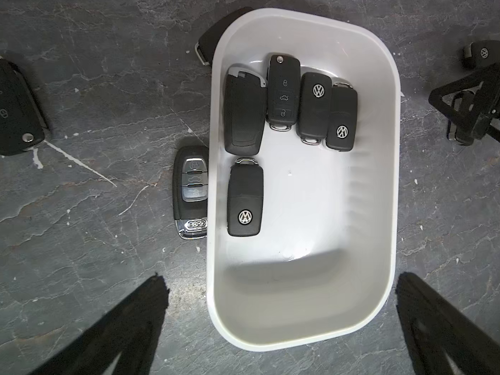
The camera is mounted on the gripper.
Without moving the storage box located at (369, 192), would the gripper need to be moved left to get in line with it? Answer yes or no.
Answer: No.
To place the silver-buttoned key located at (189, 192) at the storage box located at (369, 192), which direction across the image would it travel, left or right?
Answer: Right.
Would a 0.06 m advance of the gripper push its fingertips past the spot where they're even with the storage box located at (369, 192)? Answer yes or no.
Answer: No.
Does 0.06 m of forward motion overshoot the silver-buttoned key located at (189, 192), in terms of where the gripper's fingertips end up? Answer yes or no.
Answer: No.
